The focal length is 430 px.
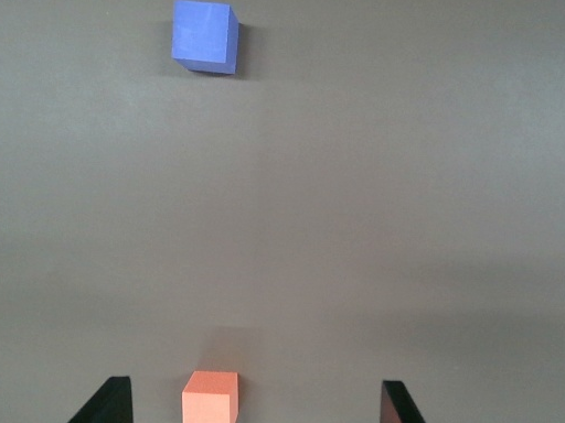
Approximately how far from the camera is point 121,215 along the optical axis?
0.556 m

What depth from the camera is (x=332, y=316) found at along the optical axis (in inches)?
21.92

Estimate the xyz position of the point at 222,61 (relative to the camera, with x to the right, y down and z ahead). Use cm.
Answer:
(-6.5, -16.2, 47.0)

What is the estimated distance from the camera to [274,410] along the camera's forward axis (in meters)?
0.578

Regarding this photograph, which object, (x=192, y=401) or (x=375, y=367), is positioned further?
(x=375, y=367)

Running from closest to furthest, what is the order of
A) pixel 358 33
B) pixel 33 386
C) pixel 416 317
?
pixel 358 33, pixel 416 317, pixel 33 386

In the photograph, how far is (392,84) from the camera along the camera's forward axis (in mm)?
519

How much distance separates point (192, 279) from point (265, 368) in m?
0.157

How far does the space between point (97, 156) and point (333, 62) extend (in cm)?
31.8

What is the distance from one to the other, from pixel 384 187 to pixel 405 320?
0.579 feet

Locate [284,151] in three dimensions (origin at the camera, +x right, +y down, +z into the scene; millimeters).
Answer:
(2, -74, 535)

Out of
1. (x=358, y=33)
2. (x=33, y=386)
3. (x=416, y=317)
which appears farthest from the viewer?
(x=33, y=386)

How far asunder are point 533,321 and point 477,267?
0.107 meters

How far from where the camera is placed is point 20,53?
0.539m

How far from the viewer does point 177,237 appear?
555mm

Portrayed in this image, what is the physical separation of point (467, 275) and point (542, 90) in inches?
9.49

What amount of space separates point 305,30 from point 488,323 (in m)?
0.437

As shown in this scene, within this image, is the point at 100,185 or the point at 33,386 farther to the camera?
the point at 33,386

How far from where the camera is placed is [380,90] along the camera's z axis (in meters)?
0.520

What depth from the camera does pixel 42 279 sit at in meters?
0.573

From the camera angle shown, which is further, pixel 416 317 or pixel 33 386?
pixel 33 386

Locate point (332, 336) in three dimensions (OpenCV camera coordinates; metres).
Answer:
(0.067, 0.167, 0.560)

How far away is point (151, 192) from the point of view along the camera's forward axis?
0.550 metres
